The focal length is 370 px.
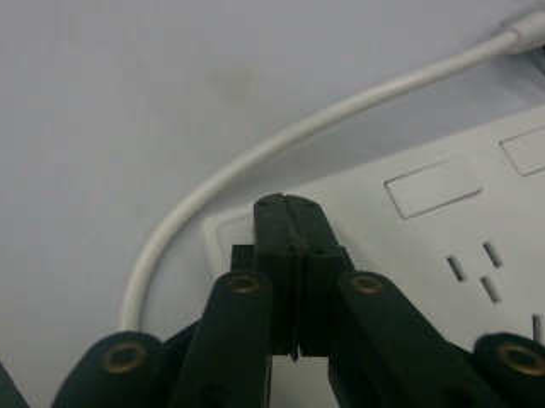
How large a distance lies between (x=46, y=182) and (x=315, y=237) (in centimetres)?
12.3

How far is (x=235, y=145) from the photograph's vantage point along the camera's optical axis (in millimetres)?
157

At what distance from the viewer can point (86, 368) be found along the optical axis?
5.4cm

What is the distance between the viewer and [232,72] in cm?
16.9

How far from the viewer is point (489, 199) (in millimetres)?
125

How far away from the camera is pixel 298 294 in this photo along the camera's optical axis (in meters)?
0.08

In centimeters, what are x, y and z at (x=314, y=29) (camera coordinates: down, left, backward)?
(-8.4, -2.0, -17.9)

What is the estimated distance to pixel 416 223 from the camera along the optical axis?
0.397ft

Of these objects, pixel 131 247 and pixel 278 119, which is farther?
pixel 278 119

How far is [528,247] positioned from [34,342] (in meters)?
0.17

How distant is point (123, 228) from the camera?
0.470 feet

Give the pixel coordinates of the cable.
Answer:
(275, 145)

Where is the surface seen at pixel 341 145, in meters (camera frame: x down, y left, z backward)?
(-0.025, -0.029, -0.159)

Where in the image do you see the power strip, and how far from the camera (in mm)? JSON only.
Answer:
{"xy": [487, 196], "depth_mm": 125}

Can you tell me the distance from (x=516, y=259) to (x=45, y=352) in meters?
0.16

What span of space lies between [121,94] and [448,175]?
138 mm

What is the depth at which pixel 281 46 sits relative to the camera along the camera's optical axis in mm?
175

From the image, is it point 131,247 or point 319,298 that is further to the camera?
point 131,247
